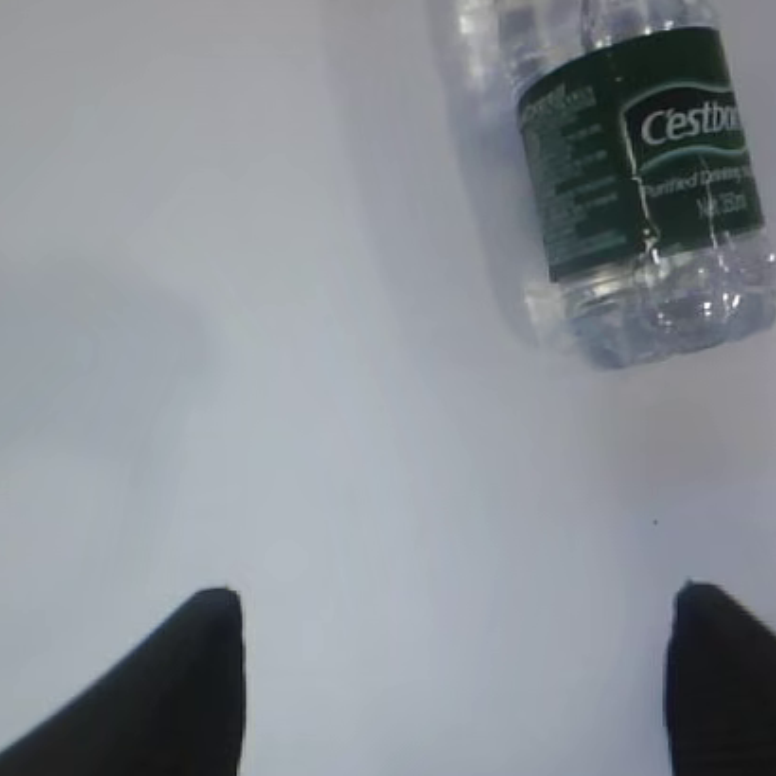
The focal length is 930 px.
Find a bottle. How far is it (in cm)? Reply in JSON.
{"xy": [661, 260], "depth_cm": 24.4}
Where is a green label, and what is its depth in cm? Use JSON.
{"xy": [636, 146], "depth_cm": 24.1}
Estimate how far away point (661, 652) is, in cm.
30.9
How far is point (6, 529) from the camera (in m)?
0.308
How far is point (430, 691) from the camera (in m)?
0.311
